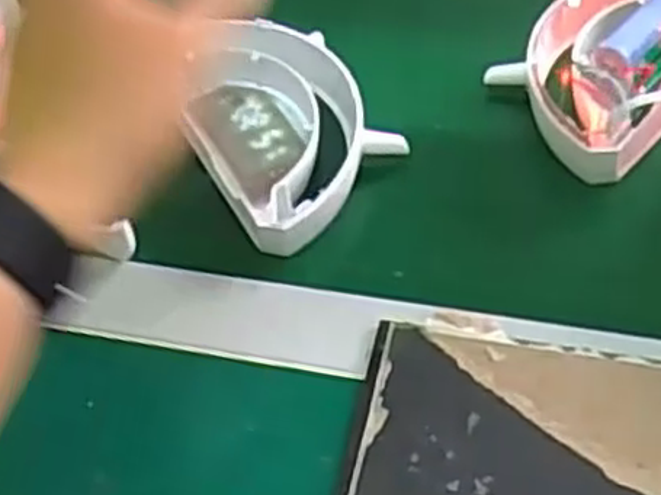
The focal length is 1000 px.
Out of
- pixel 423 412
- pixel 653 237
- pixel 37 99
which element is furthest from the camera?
pixel 653 237

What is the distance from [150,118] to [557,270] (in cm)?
23.8

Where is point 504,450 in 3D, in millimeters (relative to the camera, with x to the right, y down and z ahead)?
(66, 77, 381)

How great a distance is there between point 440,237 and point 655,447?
16.3cm

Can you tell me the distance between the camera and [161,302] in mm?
399

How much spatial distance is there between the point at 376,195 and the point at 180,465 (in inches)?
7.14

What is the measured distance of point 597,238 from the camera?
497 millimetres

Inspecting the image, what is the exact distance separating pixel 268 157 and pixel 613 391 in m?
0.203

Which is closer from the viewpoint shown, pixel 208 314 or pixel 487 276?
pixel 208 314

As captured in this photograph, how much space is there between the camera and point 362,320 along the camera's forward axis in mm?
423

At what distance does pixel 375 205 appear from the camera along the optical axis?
503mm

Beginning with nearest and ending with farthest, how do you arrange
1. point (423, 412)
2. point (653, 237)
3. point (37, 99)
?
point (37, 99) < point (423, 412) < point (653, 237)

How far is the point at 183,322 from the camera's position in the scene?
1.310 feet

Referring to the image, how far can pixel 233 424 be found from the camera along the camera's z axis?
39.5 centimetres

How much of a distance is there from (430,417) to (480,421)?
19 millimetres

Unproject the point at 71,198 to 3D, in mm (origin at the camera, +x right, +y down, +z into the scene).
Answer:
(-89, -17, 342)

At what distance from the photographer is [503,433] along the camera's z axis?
1.264 ft

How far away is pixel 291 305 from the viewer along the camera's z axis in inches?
16.48

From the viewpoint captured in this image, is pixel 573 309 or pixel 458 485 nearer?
pixel 458 485

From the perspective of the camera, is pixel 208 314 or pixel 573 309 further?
pixel 573 309

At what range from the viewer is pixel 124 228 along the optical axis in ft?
1.463

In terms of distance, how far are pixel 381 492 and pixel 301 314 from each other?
8.3 cm

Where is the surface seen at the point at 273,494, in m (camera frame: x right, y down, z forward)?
(-0.022, 0.096, 0.391)
